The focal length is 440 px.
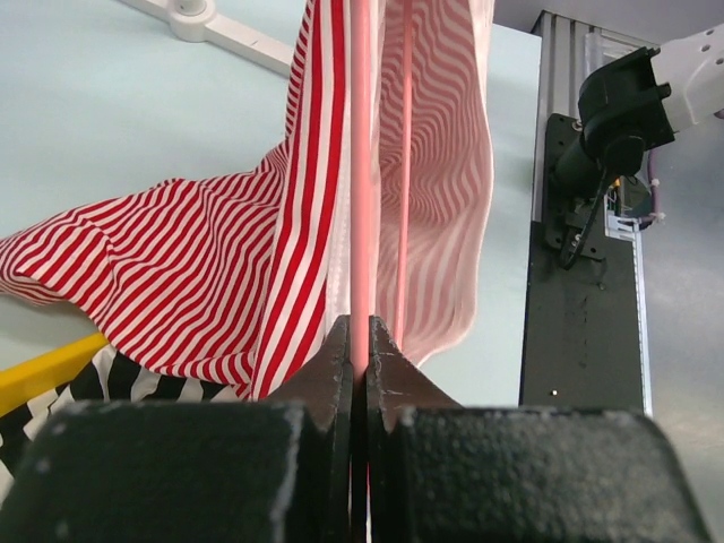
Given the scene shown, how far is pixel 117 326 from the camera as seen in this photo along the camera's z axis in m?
0.32

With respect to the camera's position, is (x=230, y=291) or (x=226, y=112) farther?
(x=226, y=112)

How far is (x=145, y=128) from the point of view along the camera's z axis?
47.1 centimetres

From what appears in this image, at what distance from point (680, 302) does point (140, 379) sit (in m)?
0.53

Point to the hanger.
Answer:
(360, 170)

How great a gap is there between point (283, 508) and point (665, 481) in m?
0.03

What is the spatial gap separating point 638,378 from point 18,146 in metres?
0.66

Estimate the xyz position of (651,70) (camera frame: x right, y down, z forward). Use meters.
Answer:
(0.249, -0.179, 0.383)

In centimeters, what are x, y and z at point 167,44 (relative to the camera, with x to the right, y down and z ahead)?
(-23.8, -27.7, 52.6)

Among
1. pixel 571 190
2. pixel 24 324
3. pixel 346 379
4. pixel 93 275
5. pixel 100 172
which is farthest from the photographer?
pixel 571 190

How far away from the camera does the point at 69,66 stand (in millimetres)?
492

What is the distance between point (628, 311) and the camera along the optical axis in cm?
45.7

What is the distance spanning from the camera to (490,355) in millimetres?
419

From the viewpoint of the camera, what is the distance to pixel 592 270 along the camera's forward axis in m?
0.47

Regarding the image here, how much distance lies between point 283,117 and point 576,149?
12.70 inches

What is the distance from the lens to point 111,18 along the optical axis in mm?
532

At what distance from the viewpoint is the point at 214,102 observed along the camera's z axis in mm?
499

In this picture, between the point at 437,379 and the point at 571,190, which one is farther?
the point at 571,190
